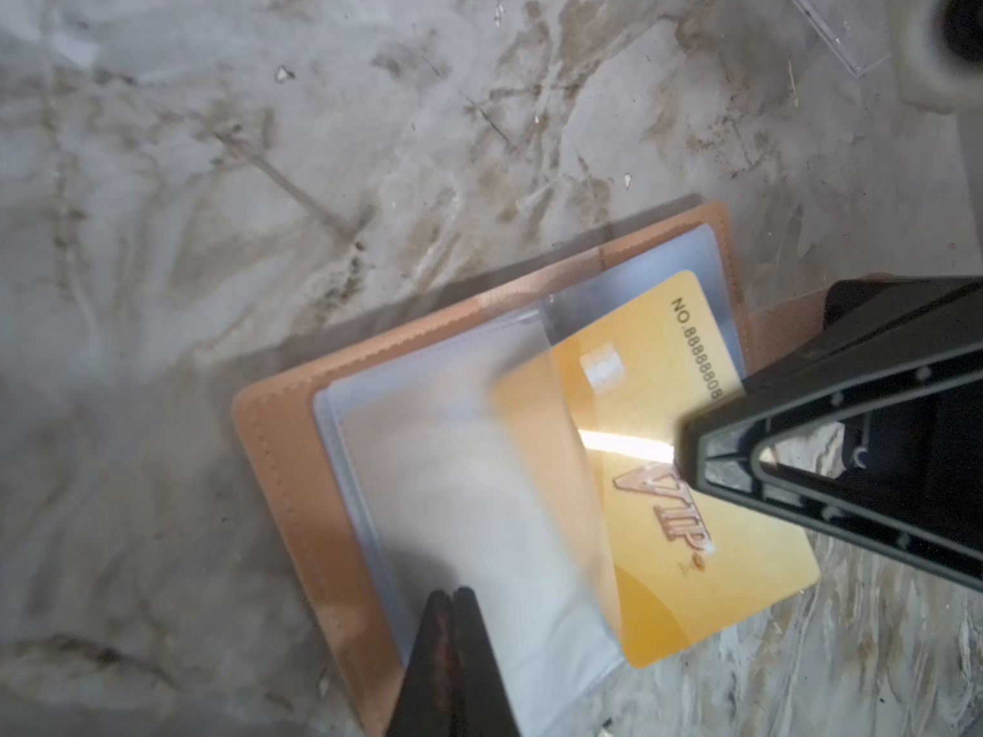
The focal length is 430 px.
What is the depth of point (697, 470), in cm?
10.3
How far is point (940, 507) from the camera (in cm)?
10.2
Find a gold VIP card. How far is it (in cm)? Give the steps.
Position in the image: (708, 562)
Edge pixels: (587, 326), (738, 620)
Span in pixels = √((738 - 587)² + (620 - 326)²) = 331 px
Real span ≈ 8.1 cm
Depth = focal length × real span / span in pixels = 430 × 8.1 / 331 = 10.5 cm
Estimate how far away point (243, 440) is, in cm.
8.8
